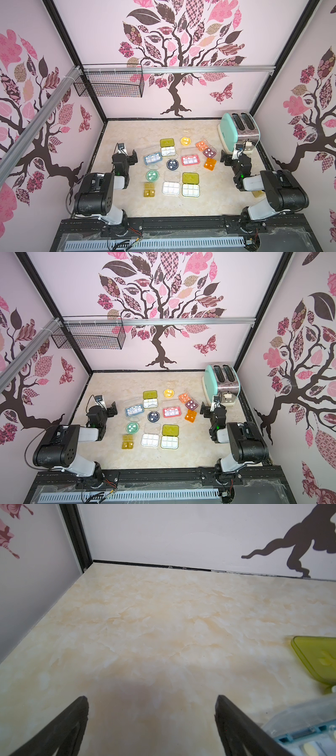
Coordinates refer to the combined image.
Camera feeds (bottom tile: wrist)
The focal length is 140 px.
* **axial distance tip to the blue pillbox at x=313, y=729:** 1.9 centimetres
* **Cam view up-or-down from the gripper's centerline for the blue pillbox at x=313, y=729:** down
